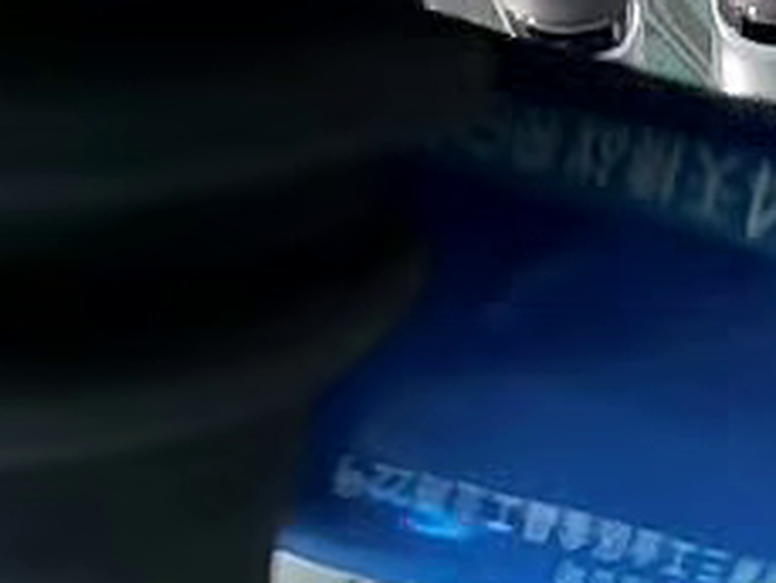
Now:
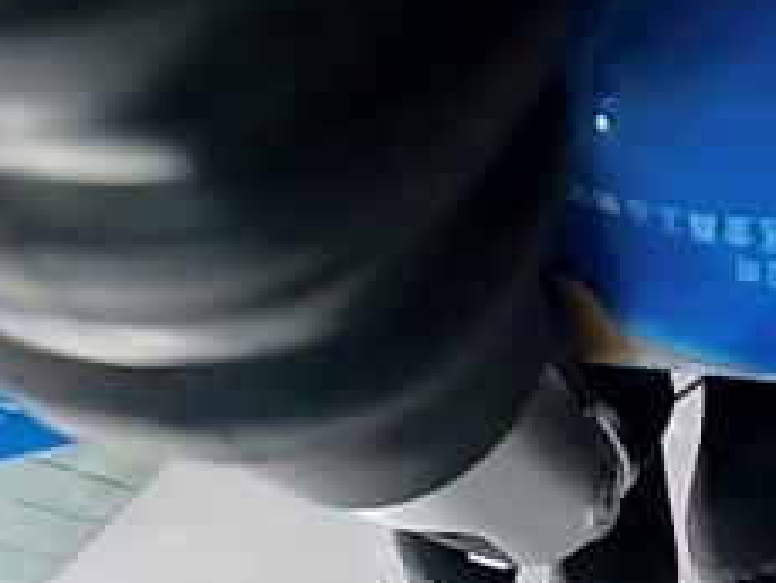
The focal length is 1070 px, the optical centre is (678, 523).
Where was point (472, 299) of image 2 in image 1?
on the gripper
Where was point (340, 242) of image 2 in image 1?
on the gripper
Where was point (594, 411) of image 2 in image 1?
on the gripper
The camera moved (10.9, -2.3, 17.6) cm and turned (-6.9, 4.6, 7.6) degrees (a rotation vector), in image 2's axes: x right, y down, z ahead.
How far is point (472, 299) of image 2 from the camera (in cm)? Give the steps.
Same point in image 1: it moves with the camera, so can't triangulate
Depth ≈ 7.8 cm
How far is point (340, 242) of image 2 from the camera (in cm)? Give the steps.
Same point in image 1: it moves with the camera, so can't triangulate
Depth ≈ 6.5 cm
